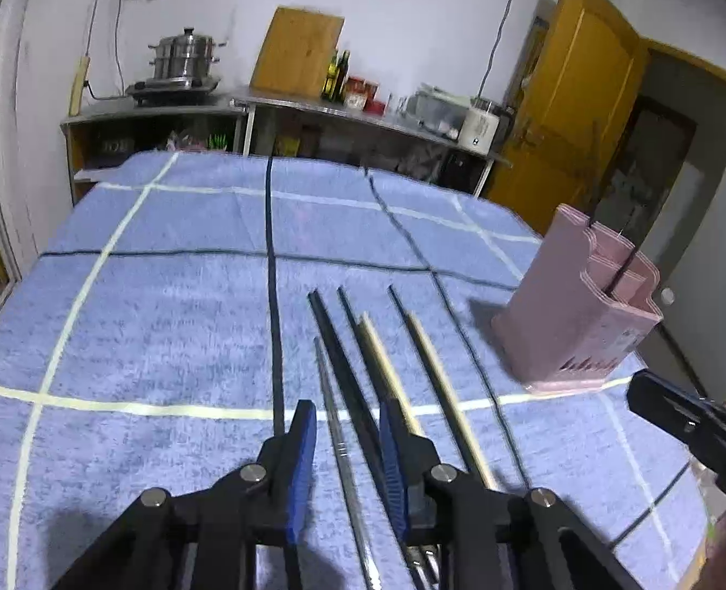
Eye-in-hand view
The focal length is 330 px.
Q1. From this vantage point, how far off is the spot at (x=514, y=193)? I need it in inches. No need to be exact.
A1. roughly 61 in

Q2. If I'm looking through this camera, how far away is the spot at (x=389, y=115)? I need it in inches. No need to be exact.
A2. roughly 55 in

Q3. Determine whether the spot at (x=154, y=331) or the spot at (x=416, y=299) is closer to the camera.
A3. the spot at (x=154, y=331)

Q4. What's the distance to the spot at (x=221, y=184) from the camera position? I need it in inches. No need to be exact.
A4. roughly 16 in

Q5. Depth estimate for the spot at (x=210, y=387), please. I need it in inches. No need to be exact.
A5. roughly 7 in

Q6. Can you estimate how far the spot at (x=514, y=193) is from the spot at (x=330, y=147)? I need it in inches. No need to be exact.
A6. roughly 37 in

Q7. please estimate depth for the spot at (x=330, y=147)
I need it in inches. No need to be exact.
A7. roughly 57 in

